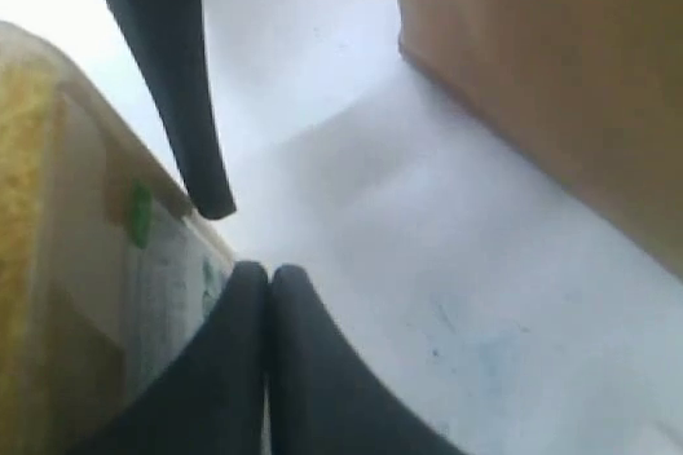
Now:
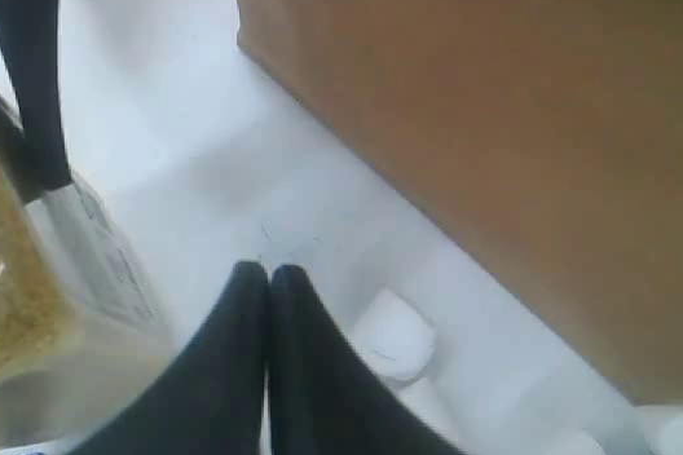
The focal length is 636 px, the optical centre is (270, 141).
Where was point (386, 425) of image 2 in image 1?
on the gripper
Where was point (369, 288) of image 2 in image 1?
[642, 418]
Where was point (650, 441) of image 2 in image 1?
out of view
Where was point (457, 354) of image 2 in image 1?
out of view
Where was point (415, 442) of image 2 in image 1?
on the gripper
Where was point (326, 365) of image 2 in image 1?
on the gripper
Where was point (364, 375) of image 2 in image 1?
on the gripper
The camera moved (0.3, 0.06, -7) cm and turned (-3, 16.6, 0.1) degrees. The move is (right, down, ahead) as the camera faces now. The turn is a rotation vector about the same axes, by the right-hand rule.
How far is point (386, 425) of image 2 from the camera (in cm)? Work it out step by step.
Same point in image 1: it moves with the camera, so can't triangulate
Depth ≈ 7.0 cm
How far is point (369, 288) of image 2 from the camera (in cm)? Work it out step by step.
Same point in image 1: (642, 418)
Lens distortion: small
With the camera's turn undone = (642, 418) rotated by (3, -16.6, -0.1) degrees = (421, 351)
Disparity in y = 351 − 288 = 63 px
Pixels from centre = 351 − 141 = 210 px
Depth = (focal length × move down − pixels from centre × move ahead) ÷ disparity = (636 × 0.06 − 210 × (-7)) ÷ 63 = (38.16 − (-1470)) ÷ 63 = 1508.16 ÷ 63 = 23.9 cm
